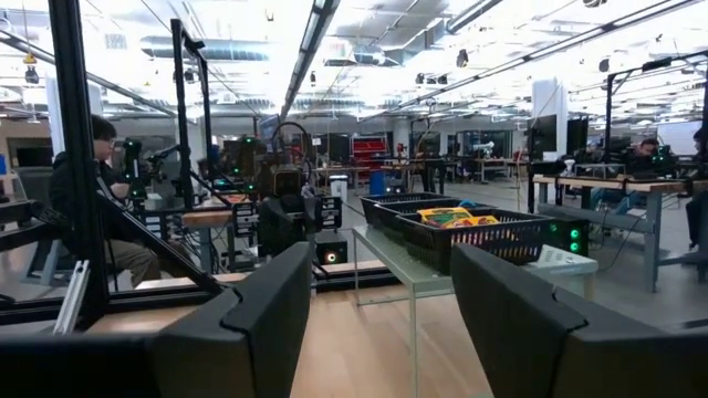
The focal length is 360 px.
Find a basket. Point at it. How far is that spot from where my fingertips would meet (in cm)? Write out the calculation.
Where the fingertips would meet: pixel (387, 258), depth ≈ 10.9 cm
Basket: pixel (510, 238), depth ≈ 39.7 cm
Forward = object depth - fingertip depth = 39.7 - 10.9 = 28.8 cm
Right of the fingertips ≈ 16.4 cm
Down from the fingertips ≈ 2.7 cm
Distance = √(forward² + right² + down²) = √(28.8² + 16.4² + 2.7²) = 33.3 cm
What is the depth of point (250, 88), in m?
4.954
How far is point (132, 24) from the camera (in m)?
4.174
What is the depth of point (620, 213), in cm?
306.2
